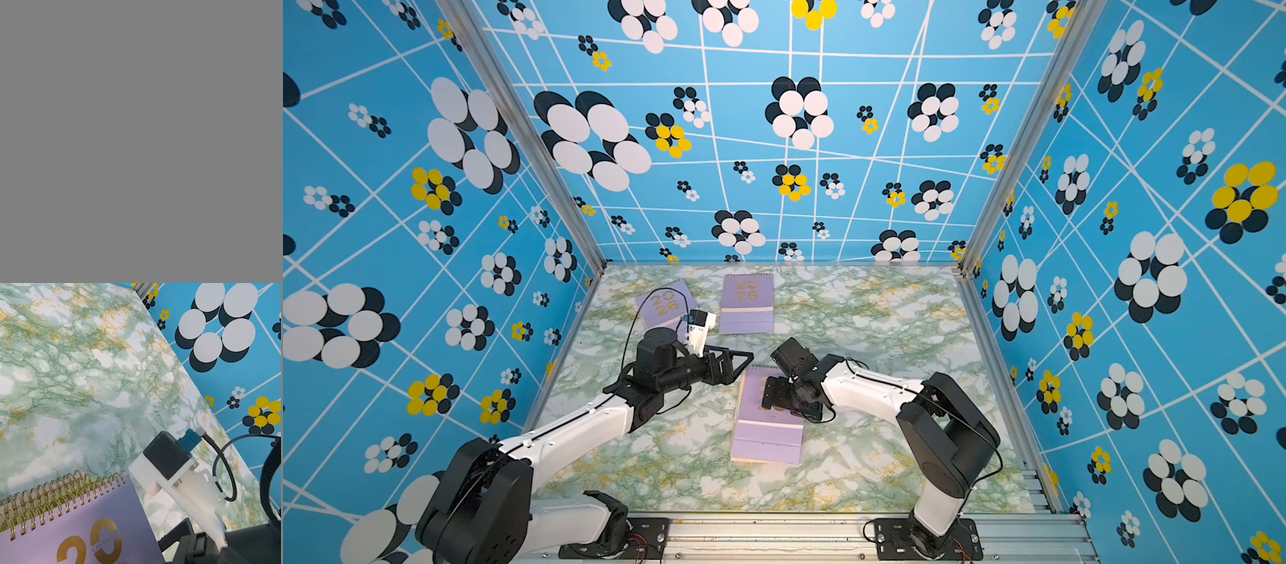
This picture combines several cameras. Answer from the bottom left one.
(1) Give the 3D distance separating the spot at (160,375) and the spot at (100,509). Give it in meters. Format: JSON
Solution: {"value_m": 0.409}
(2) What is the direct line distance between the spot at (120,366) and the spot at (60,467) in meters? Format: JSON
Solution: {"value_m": 0.258}
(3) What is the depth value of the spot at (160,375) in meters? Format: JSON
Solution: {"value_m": 0.592}
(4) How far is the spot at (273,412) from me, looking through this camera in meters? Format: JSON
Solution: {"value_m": 0.717}
